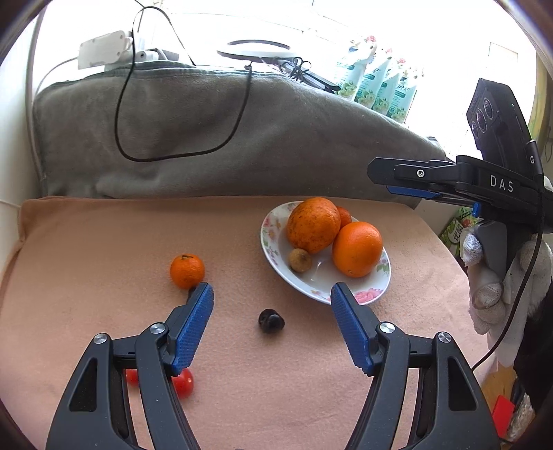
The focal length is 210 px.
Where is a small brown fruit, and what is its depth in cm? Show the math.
Pixel: (299, 260)
Edge pixels: (288, 257), (312, 264)
Apparent size = sqrt((312 - 288)^2 + (264 - 257)^2) = 25 px
True size: about 3.0 cm
Depth = focal length * true size / apparent size = 210 * 3.0 / 25 = 25.2 cm
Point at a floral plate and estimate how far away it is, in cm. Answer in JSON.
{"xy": [322, 282], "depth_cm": 24.2}
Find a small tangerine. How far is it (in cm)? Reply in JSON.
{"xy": [187, 271], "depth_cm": 18.8}
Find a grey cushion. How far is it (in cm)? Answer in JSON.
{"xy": [207, 138], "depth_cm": 24.3}
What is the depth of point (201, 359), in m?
0.153
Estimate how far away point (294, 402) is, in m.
0.137
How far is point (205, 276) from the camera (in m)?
0.220
